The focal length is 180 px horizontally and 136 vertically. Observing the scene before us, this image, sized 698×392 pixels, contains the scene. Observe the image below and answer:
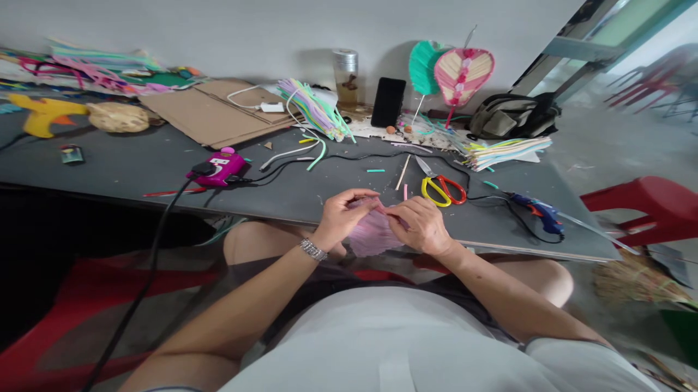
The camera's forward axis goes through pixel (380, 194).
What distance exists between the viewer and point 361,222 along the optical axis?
0.32 m

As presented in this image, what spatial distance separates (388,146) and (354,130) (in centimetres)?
12.5

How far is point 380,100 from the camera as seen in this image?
20.24 inches

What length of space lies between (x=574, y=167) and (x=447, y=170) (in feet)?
6.93

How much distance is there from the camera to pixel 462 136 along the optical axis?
56.4 cm

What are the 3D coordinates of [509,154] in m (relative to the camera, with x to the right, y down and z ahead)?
(0.363, -0.150, 0.499)

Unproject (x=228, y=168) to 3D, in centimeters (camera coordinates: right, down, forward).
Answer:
(-31.5, -7.2, 37.1)

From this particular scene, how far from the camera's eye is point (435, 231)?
0.857 ft

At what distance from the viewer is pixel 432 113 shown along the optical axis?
592 mm

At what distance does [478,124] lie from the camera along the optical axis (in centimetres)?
54.9

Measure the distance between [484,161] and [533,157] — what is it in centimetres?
21.0

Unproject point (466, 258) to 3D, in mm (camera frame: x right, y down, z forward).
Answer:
(131, 127, 270)

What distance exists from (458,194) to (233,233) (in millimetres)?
480

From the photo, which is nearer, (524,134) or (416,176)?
(416,176)

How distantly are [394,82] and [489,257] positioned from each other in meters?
0.69

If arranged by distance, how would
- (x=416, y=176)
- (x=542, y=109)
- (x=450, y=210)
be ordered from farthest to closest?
(x=542, y=109) > (x=416, y=176) > (x=450, y=210)

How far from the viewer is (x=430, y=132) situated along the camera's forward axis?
22.20 inches

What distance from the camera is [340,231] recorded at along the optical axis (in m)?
0.27

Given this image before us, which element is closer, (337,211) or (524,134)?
(337,211)

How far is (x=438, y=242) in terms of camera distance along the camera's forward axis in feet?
0.89

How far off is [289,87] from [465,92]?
20.21 inches

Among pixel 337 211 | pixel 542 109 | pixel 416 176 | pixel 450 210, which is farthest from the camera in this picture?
pixel 542 109
